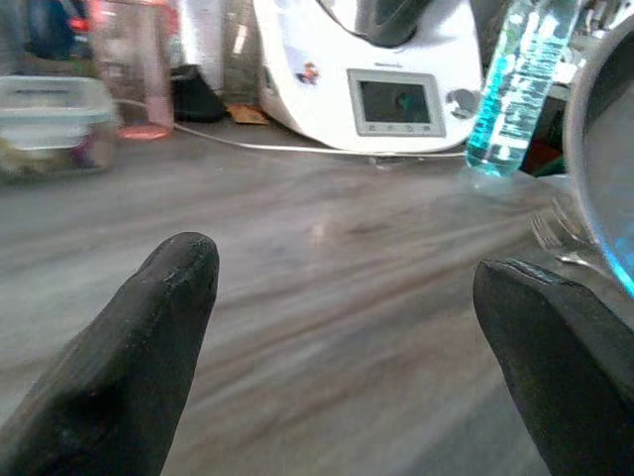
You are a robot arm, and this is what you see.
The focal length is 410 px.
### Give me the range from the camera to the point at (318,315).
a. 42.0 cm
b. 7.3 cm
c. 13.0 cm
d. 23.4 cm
d.

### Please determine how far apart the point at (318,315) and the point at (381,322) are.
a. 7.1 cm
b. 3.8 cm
b.

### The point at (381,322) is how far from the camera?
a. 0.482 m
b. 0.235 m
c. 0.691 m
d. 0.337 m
b.

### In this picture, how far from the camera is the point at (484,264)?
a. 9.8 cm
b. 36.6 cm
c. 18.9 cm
a.

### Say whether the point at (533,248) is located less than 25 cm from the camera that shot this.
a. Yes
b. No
b.

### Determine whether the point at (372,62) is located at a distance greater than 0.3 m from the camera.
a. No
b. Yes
b.

